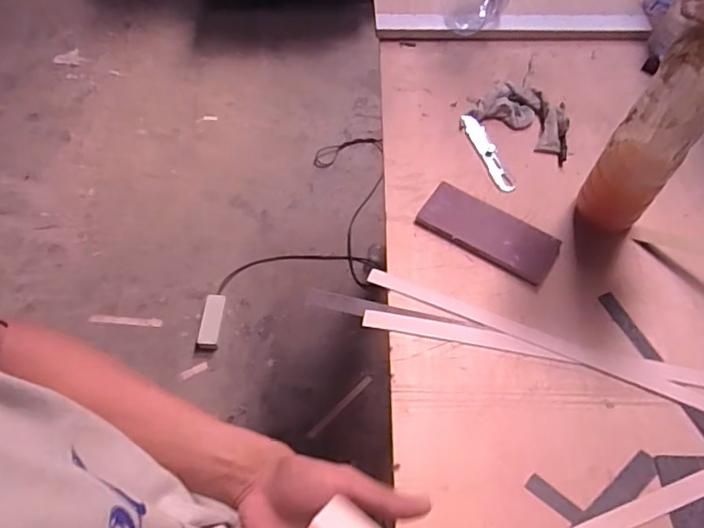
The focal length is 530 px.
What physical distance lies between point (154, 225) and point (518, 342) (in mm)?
1369

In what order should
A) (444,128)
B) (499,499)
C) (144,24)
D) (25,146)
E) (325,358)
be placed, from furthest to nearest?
(144,24) > (25,146) > (325,358) > (444,128) > (499,499)

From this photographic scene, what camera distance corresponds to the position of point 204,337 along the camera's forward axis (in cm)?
150.0

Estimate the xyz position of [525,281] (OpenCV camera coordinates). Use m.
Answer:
(0.223, 0.023, 0.685)

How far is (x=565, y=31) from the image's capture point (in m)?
0.938

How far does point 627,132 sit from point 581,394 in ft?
1.027

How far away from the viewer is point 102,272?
1638 millimetres

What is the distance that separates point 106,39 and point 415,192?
1919 millimetres

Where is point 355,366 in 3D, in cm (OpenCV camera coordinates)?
(0.8, 28.5, 148.6)

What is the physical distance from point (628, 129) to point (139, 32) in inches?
82.26

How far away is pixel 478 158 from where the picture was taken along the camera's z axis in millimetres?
798

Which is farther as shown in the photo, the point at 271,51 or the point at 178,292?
the point at 271,51

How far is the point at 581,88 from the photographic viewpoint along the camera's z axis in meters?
0.881

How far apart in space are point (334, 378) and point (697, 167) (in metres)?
0.996

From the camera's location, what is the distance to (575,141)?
31.80 inches

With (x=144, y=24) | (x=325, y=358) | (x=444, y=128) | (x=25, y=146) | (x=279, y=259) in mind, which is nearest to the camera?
(x=444, y=128)

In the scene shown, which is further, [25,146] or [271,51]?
[271,51]

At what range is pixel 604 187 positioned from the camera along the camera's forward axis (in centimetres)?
68.7

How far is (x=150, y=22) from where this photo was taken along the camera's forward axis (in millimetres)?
2184

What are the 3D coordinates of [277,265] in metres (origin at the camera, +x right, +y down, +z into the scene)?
(-0.231, 0.004, 1.648)

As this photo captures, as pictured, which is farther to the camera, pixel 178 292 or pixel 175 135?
pixel 175 135

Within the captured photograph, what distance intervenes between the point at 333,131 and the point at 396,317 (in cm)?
138.7

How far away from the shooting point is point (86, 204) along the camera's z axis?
1.736 meters
